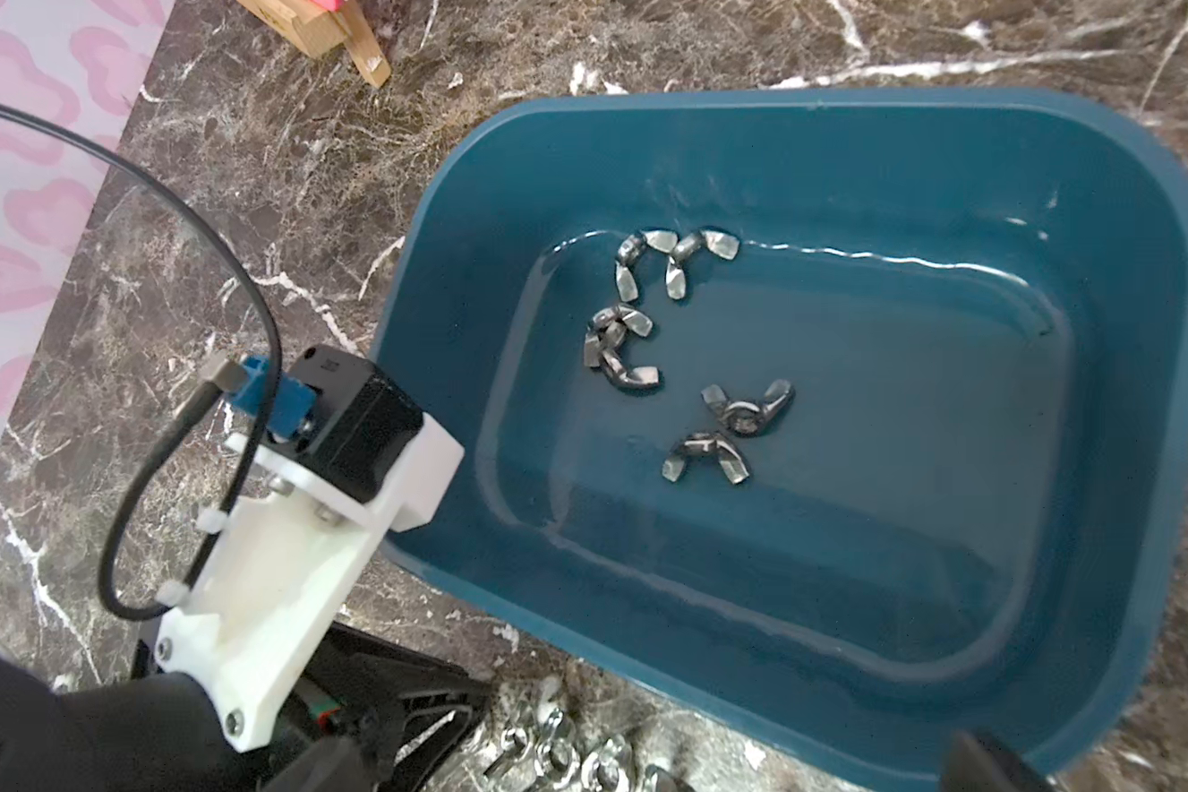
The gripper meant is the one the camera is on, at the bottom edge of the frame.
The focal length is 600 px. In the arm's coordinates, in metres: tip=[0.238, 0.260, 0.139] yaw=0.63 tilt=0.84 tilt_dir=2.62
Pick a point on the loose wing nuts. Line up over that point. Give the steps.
Loose wing nuts: at (746, 406)
Spot straight below the gripper: (742, 724)
Offset right in the image ≈ -0.012 m
Offset up in the image ≈ 0.096 m
Image right, in the arm's axes = (cos(yaw), sin(yaw)) = (cos(0.63), sin(0.63)) = (0.808, 0.589)
Image up, in the arm's axes = (-sin(yaw), cos(yaw)) = (-0.589, 0.808)
Move = offset right × image right + offset up × image up = -0.012 × (0.808, 0.589) + 0.096 × (-0.589, 0.808) = (-0.066, 0.071) m
New position = tip + move = (0.238, 0.260) + (-0.066, 0.071) = (0.172, 0.331) m
Length of the move = √((-0.066)² + 0.071²) = 0.097 m
Lined up before moving (within 0.02 m)? 0.097 ≥ 0.02, so no
